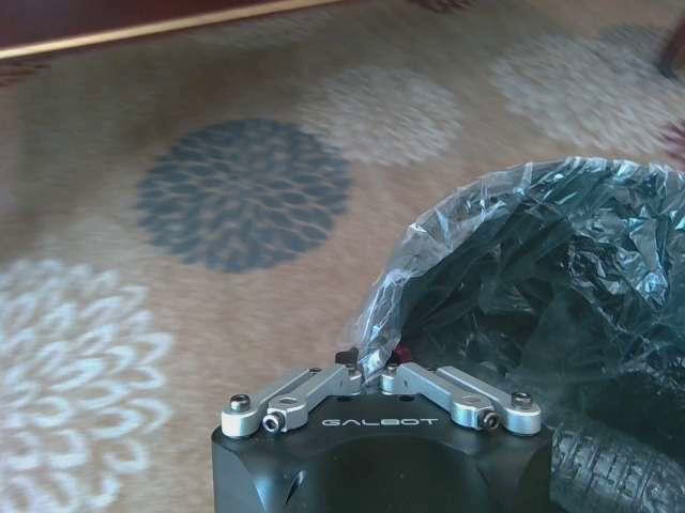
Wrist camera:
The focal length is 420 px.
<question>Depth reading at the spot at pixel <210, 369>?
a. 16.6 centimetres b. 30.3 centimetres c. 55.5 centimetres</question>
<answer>c. 55.5 centimetres</answer>
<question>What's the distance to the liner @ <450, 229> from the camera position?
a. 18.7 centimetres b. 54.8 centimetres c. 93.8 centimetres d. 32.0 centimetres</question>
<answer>a. 18.7 centimetres</answer>
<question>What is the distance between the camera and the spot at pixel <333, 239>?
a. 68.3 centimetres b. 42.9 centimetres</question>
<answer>a. 68.3 centimetres</answer>
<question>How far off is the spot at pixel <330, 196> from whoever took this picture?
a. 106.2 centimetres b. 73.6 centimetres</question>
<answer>b. 73.6 centimetres</answer>
